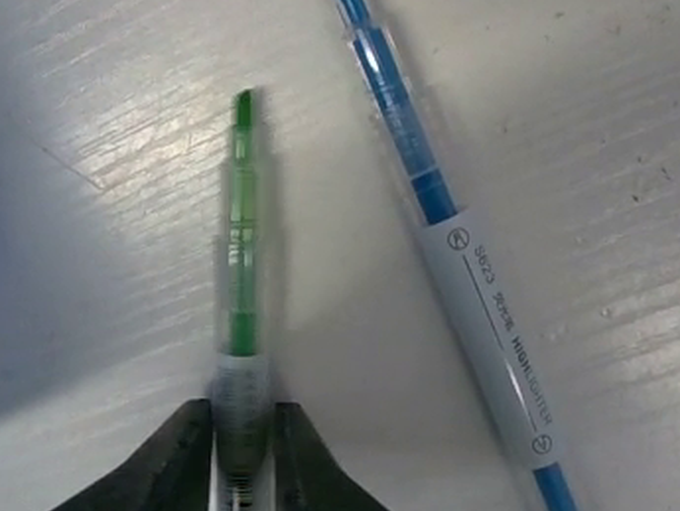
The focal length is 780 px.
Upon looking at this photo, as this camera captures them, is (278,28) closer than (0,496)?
Yes

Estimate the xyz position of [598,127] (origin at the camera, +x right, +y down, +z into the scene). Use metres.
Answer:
(0.042, -0.021, 0.133)

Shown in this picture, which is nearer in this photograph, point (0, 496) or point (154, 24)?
point (154, 24)

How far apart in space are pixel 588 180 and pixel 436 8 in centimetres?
3.8

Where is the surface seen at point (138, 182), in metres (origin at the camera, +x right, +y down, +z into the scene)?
(-0.037, -0.013, 0.139)

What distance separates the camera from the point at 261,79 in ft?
0.441

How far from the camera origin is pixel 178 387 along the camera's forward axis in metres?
0.147

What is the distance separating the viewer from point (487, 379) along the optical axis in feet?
0.467

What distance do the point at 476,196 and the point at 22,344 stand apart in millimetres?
91

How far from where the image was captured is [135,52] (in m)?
0.134

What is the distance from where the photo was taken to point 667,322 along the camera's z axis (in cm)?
14.0

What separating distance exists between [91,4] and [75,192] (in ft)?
0.107

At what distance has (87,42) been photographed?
134 mm

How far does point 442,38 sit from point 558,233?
38 millimetres

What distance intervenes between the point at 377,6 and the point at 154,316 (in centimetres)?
6.8

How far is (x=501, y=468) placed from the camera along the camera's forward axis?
14.8cm

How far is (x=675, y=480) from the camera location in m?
0.146

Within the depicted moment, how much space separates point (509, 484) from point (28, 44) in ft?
0.393

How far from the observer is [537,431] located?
0.471 feet

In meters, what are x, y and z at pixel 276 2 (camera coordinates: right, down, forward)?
(-0.011, -0.042, 0.132)

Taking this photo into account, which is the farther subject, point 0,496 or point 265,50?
point 0,496
